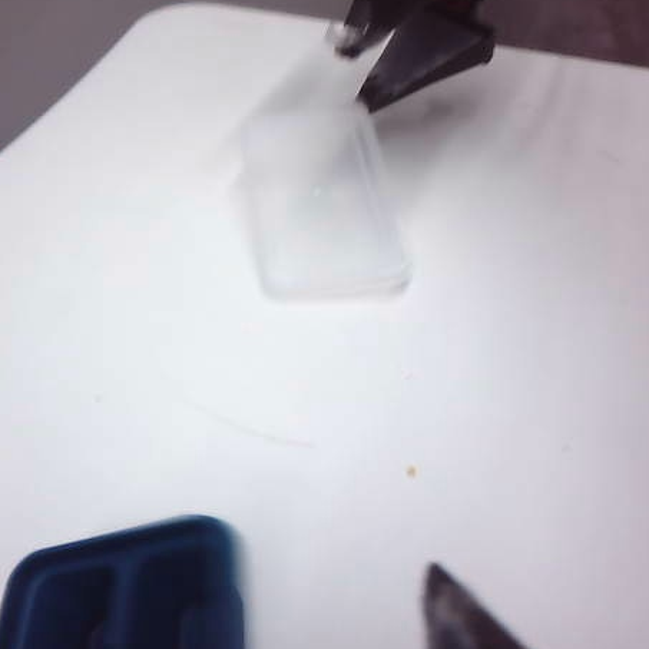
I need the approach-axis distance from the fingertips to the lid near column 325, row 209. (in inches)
Around 10 inches

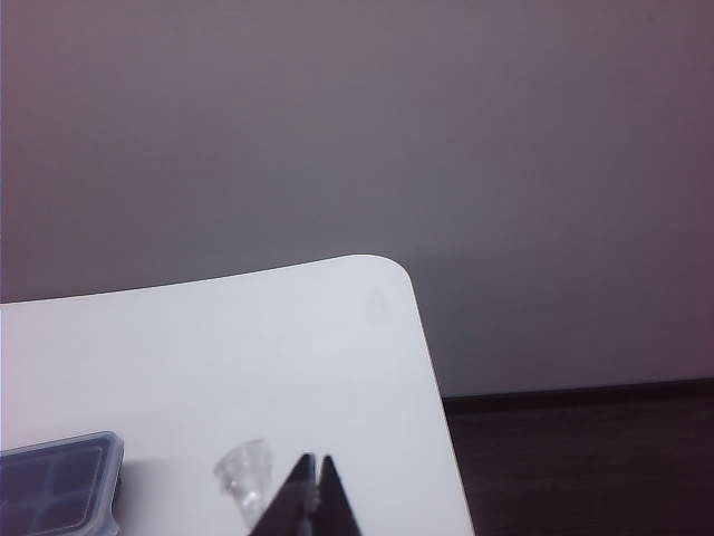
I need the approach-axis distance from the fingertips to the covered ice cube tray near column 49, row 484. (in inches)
Around 5 inches

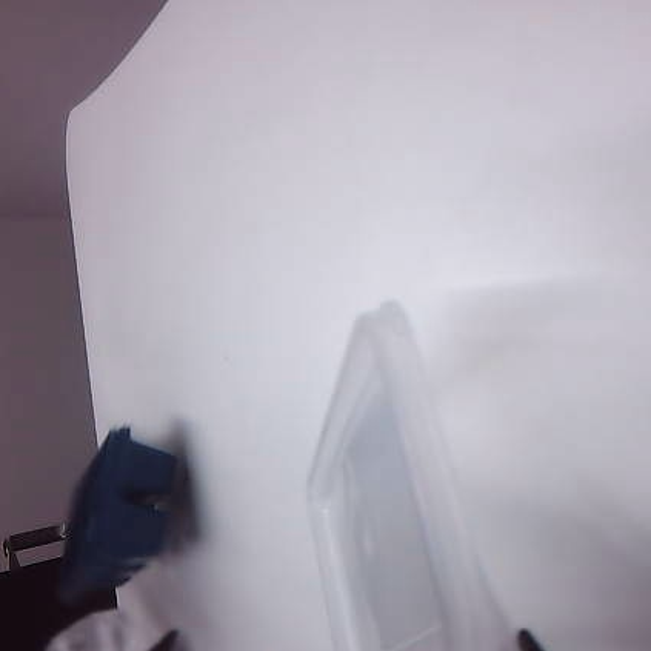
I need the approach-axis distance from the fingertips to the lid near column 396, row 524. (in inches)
Around 3 inches

